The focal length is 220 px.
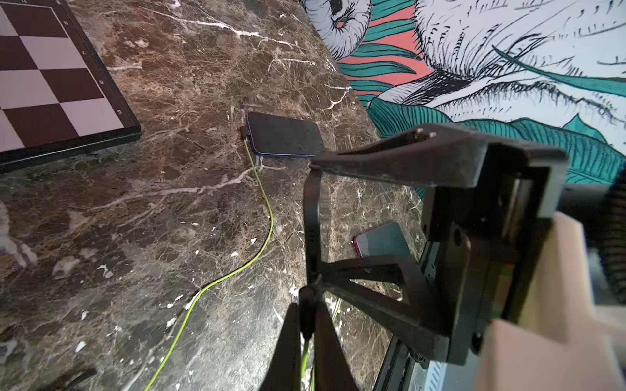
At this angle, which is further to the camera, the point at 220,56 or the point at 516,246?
the point at 220,56

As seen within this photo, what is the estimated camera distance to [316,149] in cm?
40.1

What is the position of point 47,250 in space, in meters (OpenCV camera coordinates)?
(-0.206, 0.045, 0.173)

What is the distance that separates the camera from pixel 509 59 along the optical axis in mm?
452

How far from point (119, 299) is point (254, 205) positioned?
15.6cm

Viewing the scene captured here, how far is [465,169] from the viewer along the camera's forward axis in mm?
88

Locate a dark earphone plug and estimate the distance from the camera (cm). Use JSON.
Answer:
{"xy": [308, 314], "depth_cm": 8.5}

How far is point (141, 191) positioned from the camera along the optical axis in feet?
0.74

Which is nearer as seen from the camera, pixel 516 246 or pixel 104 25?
pixel 516 246

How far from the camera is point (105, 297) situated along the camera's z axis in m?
0.18

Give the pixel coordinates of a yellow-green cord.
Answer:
(271, 224)

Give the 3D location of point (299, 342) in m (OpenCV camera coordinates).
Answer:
(-0.003, 0.047, 0.072)

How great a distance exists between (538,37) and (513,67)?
0.05m

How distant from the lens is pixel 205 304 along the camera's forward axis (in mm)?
224

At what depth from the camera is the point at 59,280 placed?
172 mm

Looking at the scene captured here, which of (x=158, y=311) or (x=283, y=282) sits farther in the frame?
(x=283, y=282)

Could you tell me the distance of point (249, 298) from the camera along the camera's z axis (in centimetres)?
25.1

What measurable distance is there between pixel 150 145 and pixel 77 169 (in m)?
0.06

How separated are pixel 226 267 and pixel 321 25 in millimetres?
696
